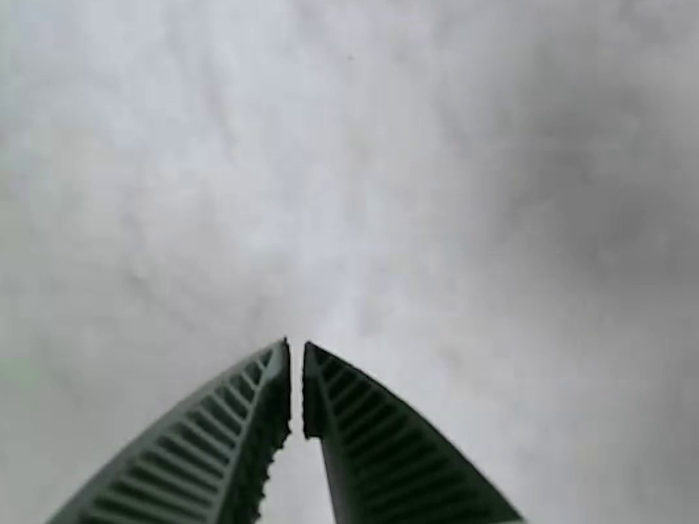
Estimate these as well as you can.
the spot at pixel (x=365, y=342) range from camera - 4.8 inches
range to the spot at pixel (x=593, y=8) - 4.1 inches
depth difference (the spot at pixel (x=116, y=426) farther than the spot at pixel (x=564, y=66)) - 0.8 inches
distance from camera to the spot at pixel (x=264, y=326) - 4.8 inches
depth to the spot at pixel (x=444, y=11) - 4.1 inches
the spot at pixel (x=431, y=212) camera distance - 4.5 inches
